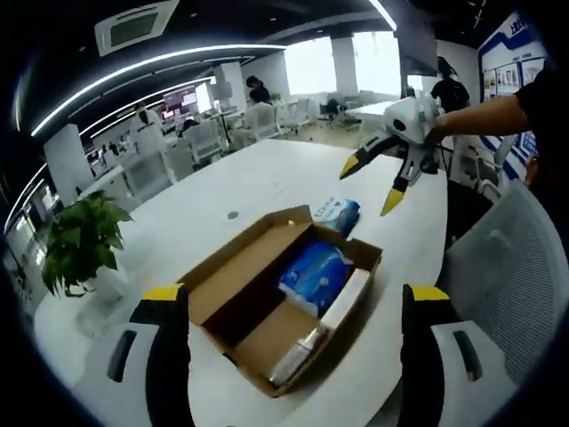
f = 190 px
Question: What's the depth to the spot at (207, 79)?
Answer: About 16.8 feet

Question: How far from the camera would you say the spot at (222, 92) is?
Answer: About 10.4 feet

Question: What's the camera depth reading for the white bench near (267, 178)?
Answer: About 2.5 feet

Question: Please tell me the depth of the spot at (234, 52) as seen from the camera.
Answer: About 13.6 feet

